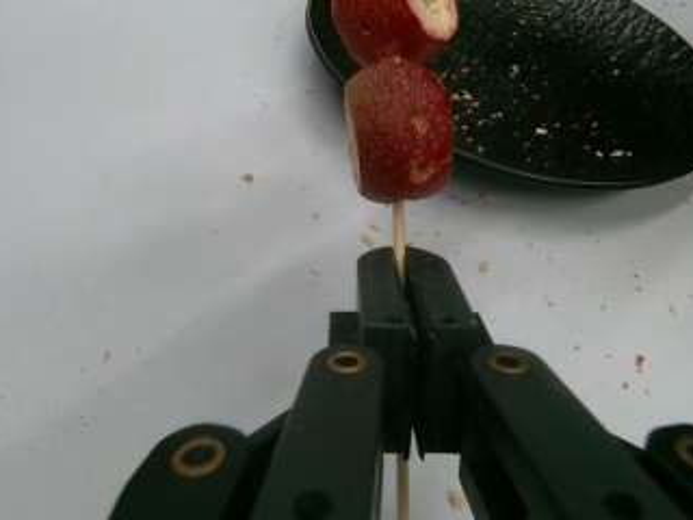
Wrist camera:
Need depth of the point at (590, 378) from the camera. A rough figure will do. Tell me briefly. That's 15 centimetres.
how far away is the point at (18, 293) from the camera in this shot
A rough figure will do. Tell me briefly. Depth: 15 centimetres.
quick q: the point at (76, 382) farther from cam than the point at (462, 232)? Nope.
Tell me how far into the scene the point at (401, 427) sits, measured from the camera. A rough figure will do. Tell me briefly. Looks like 8 centimetres.
